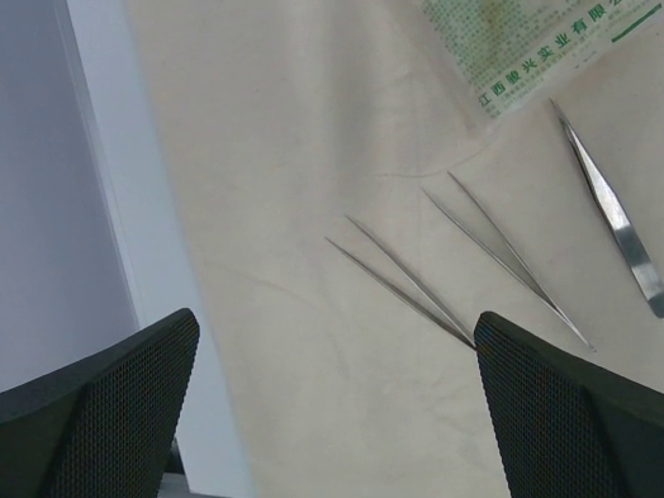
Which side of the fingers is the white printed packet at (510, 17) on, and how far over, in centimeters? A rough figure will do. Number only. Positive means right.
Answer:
+7
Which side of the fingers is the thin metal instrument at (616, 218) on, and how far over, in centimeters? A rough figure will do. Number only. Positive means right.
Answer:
+14
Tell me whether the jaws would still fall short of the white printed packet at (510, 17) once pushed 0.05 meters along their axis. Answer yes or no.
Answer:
yes
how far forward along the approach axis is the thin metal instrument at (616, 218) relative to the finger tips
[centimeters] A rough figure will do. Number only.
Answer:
9
